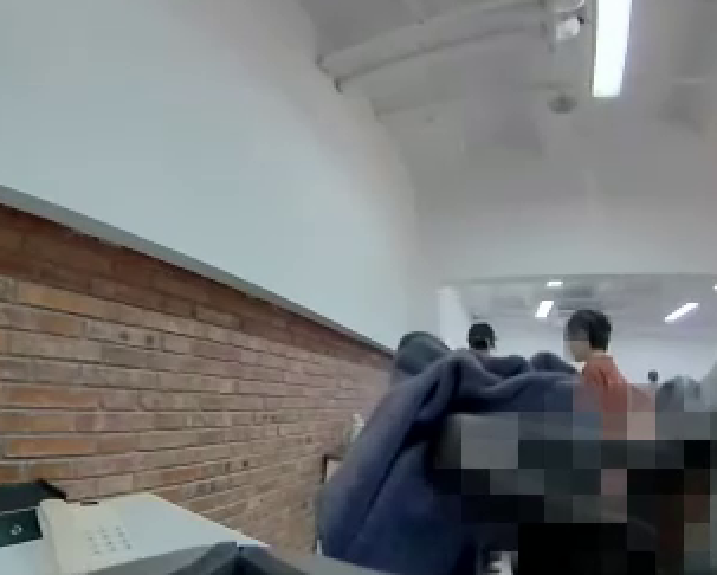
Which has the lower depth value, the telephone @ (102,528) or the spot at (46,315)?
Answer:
That's the telephone @ (102,528).
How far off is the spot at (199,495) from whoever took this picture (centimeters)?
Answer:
Close to 95.3 cm.
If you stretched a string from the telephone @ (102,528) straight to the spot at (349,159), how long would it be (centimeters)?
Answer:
Roughly 206.7 cm.
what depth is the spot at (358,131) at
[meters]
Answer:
Estimated at 2.322 m.
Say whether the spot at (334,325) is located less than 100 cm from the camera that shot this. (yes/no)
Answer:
No
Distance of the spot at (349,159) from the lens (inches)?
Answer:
Somewhere near 82.4 in.
